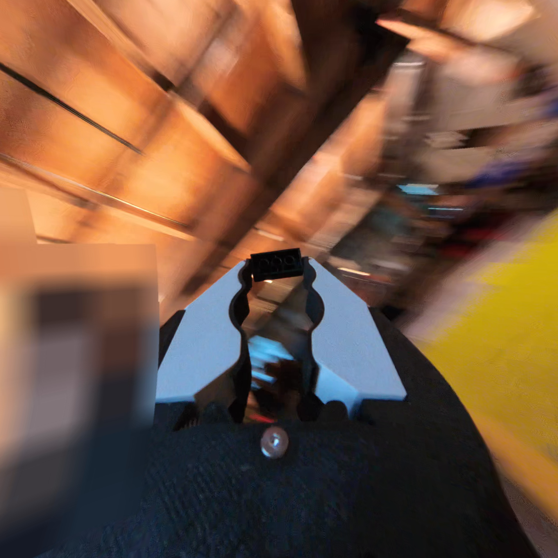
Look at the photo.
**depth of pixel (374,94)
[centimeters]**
388.1 cm

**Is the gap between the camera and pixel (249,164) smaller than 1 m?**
No

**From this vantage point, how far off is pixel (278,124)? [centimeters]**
314.7 cm

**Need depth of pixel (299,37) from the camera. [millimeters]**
2627 mm

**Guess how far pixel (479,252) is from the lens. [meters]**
2.799 m

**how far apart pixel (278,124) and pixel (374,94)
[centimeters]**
200.5 cm

